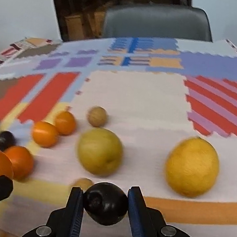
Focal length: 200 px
<question>What's the actual width across the dark plum at (104, 203) (cm)? Tell me briefly.</question>
<answer>Around 2.5cm across.</answer>
<question>Camera-to-dark plum at (104, 203) range (cm)? Tell me briefly.</question>
<answer>10.9cm.</answer>
